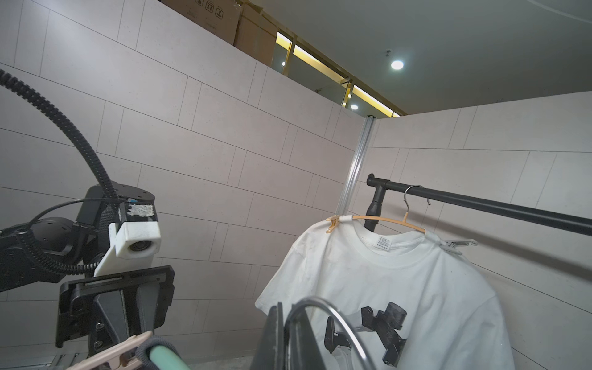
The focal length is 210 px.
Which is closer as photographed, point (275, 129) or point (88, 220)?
point (88, 220)

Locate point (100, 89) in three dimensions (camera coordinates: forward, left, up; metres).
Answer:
(0.518, 0.466, 0.249)

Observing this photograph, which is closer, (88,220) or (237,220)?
(88,220)

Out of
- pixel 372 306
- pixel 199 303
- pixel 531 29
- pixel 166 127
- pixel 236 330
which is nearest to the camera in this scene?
pixel 372 306

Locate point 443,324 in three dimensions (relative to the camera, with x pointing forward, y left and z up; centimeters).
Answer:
(39.9, -30.2, -23.1)

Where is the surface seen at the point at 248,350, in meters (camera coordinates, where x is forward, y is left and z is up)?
(0.827, 0.155, -0.572)

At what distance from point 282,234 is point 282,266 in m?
0.276

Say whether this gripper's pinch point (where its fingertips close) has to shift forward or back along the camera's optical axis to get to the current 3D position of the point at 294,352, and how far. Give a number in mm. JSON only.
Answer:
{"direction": "back", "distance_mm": 28}

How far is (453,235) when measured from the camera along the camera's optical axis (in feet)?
1.718

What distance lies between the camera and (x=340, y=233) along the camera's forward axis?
0.490 metres

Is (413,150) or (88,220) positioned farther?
(413,150)

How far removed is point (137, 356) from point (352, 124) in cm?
87.4

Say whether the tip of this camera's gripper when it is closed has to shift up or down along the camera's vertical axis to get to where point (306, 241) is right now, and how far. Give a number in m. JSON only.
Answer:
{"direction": "down", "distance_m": 0.055}

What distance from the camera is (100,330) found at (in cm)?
19.5

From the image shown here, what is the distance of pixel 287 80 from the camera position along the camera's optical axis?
70.7cm

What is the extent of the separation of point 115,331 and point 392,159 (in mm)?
771

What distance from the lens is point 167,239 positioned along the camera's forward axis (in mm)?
646

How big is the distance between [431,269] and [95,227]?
0.561 m

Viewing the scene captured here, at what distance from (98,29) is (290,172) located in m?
0.611

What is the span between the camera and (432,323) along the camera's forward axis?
403 millimetres

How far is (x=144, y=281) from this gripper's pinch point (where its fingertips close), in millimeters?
223

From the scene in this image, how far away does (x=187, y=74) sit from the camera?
58.6cm

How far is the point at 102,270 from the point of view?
0.716 ft

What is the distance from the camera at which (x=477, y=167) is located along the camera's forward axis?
505 mm

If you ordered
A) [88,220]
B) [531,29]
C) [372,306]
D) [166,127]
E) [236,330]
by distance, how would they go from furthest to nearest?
[531,29] > [236,330] > [166,127] > [372,306] > [88,220]

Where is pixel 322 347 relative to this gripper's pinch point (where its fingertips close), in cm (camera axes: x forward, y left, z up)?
(39.8, -8.3, -28.5)

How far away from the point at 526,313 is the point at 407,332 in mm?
237
